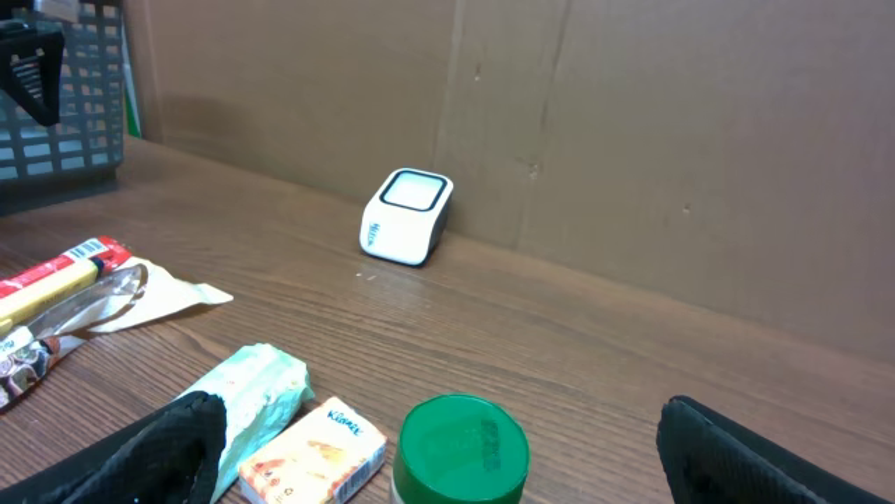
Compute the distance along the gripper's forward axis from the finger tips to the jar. Close to 0.091 m.
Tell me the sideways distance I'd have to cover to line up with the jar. 0.009 m right or so.
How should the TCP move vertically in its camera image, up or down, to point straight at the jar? Down in the wrist-cam view.
